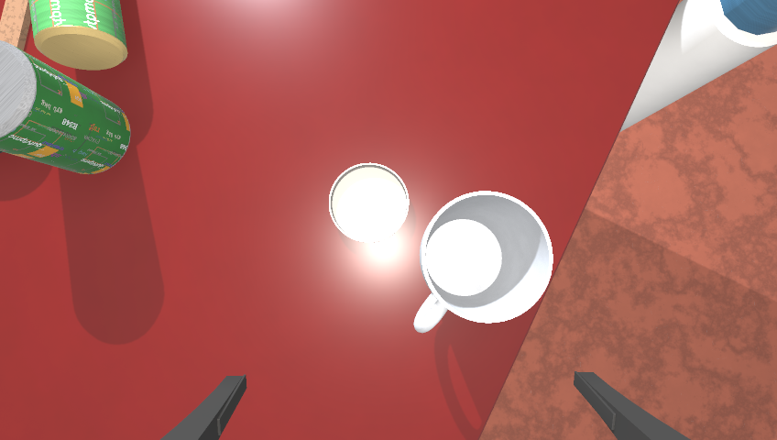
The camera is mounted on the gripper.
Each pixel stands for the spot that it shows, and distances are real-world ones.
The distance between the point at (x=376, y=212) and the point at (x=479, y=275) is 11.0 cm.
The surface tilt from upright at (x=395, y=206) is 90 deg.
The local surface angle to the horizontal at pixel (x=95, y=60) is 90 deg.
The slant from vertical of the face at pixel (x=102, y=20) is 27 deg.
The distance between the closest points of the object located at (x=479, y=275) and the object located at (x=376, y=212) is 2.4 cm.
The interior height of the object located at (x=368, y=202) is 0.9 cm.
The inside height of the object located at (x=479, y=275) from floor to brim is 8.9 cm.
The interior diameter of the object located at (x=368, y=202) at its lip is 7.0 cm.
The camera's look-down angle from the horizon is 84 deg.
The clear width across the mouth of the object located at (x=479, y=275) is 8.6 cm.
